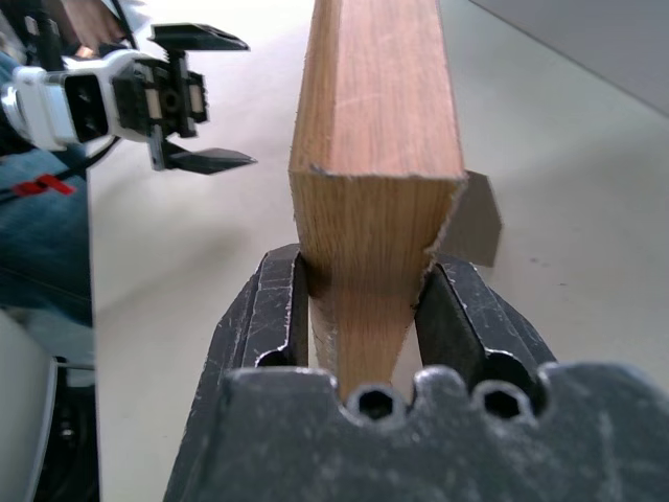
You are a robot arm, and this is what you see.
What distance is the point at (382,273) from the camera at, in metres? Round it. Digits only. 0.08
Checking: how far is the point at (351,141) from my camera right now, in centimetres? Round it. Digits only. 7
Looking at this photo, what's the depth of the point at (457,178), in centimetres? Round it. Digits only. 6
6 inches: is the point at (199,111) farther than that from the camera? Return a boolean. true
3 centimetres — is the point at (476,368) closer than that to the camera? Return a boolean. false
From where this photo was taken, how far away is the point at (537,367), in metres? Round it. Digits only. 0.06
